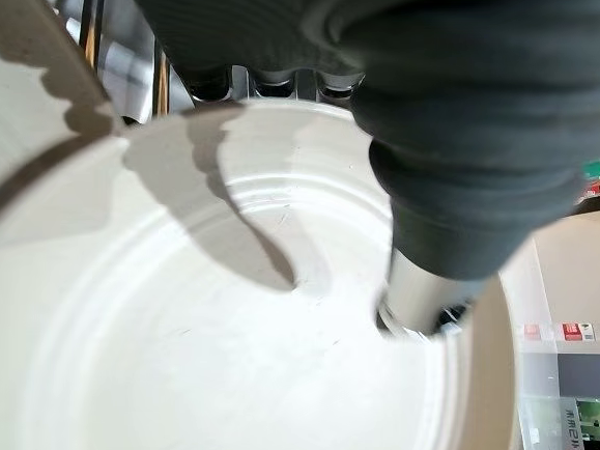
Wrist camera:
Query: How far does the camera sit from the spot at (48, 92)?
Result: 5.4 inches.
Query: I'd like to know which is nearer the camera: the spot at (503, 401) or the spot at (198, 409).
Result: The spot at (198, 409).
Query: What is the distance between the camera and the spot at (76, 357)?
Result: 4.6 inches.
